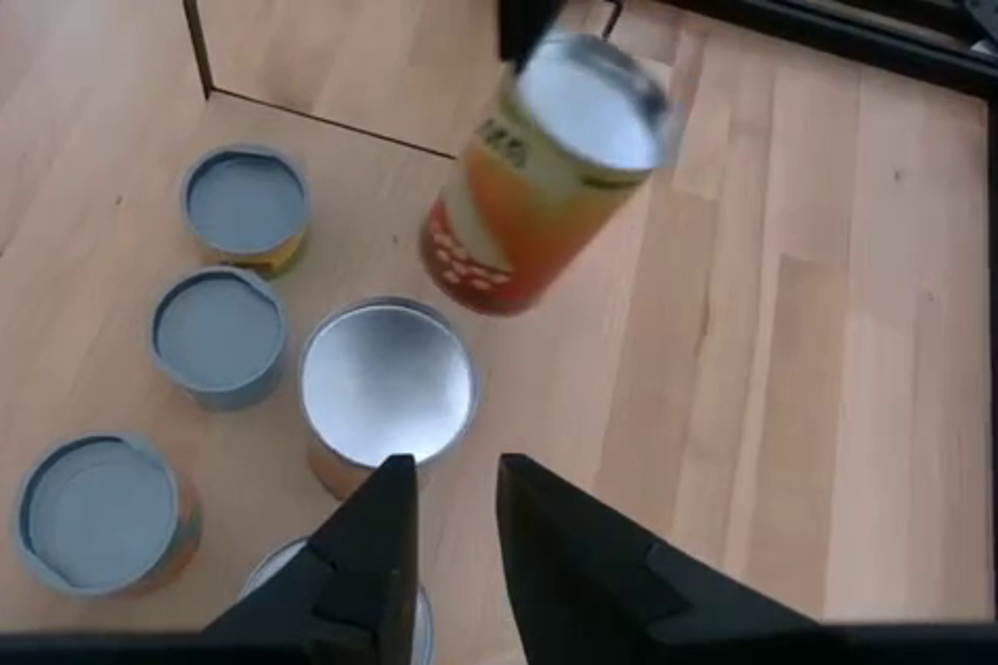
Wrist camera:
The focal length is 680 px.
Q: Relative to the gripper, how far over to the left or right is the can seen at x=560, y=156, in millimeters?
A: Taken left-right from the claw, the can seen at x=560, y=156 is located 41 mm right.
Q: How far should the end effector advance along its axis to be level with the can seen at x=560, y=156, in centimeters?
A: Looking down the gripper's axis, the fingertips are behind the can seen at x=560, y=156 by 14.3 cm.
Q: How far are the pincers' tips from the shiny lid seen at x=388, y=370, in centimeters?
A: The shiny lid seen at x=388, y=370 sits 14.8 cm from the gripper's fingertips.
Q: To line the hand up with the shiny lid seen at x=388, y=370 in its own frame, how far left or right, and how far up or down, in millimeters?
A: The in-plane displacement from the gripper axis to the shiny lid seen at x=388, y=370 amounts to 18 mm left and 32 mm down.
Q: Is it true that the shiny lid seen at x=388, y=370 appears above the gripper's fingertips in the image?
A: Yes.
